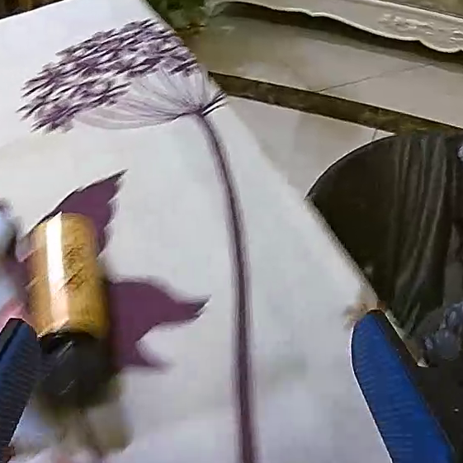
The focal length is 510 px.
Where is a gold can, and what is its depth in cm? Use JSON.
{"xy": [65, 287], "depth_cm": 16.4}
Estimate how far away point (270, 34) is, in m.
1.58
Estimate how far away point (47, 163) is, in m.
0.24
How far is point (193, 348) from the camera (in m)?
0.17
